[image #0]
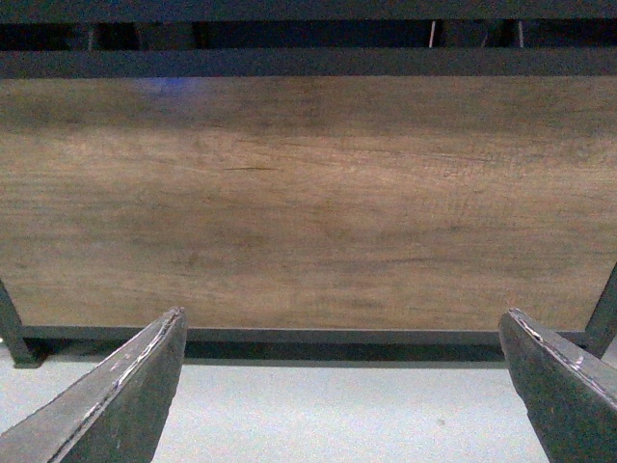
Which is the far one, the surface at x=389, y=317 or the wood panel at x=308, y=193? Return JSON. {"answer": "surface at x=389, y=317"}
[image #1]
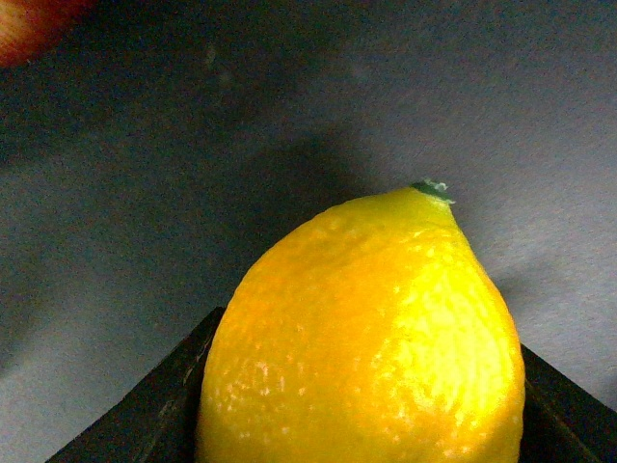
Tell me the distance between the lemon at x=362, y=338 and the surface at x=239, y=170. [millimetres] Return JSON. {"answer_mm": 86}
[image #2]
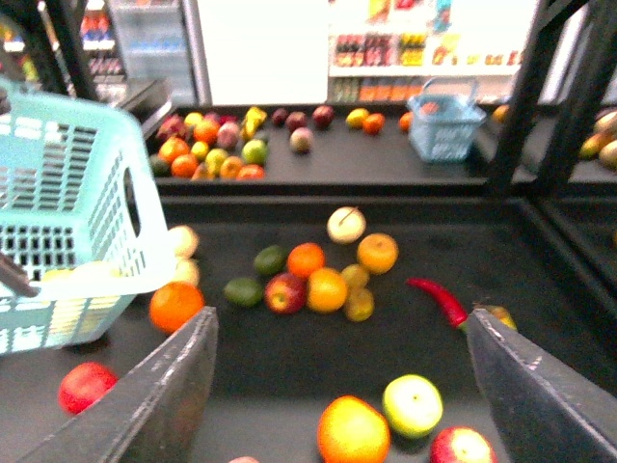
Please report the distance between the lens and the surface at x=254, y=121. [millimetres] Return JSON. {"answer_mm": 1643}
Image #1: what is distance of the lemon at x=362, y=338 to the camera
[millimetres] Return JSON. {"answer_mm": 58}
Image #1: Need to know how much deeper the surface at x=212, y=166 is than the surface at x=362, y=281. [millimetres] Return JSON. {"answer_mm": 69}
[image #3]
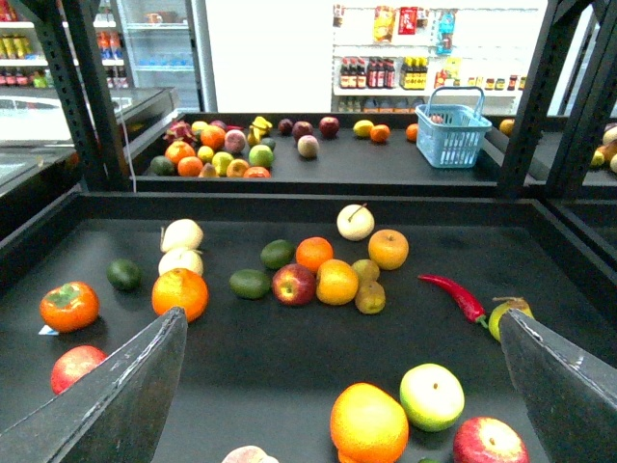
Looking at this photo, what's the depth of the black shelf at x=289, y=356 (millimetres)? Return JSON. {"answer_mm": 621}
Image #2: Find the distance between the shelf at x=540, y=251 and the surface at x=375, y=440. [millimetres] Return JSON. {"answer_mm": 635}
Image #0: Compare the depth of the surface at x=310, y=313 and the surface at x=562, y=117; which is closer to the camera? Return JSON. {"answer": "surface at x=562, y=117"}
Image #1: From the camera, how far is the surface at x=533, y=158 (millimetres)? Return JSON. {"answer_mm": 119}
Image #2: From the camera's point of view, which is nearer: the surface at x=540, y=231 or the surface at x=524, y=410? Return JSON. {"answer": "surface at x=524, y=410"}
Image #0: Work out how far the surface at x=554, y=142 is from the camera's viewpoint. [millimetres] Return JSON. {"answer_mm": 454}
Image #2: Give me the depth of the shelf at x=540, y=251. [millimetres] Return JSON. {"answer_mm": 875}
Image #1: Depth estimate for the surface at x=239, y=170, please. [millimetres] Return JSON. {"answer_mm": 129}
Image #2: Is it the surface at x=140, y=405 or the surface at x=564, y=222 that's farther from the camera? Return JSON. {"answer": "surface at x=564, y=222"}
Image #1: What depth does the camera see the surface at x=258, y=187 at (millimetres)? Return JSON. {"answer_mm": 129}
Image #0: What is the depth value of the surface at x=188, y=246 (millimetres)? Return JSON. {"answer_mm": 545}
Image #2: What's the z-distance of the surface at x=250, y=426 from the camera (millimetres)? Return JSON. {"answer_mm": 571}
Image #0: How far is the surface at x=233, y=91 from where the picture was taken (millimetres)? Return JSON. {"answer_mm": 433}
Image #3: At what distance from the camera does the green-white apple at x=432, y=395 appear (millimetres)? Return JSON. {"answer_mm": 491}
